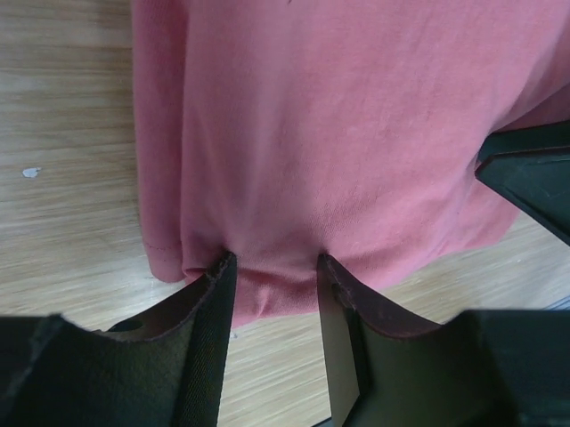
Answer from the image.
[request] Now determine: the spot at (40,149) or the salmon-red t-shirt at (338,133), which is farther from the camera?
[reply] the salmon-red t-shirt at (338,133)
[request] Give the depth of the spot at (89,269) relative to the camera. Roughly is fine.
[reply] about 5 inches
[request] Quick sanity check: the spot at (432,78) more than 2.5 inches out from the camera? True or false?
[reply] true
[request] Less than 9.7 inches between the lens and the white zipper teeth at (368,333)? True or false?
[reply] not visible
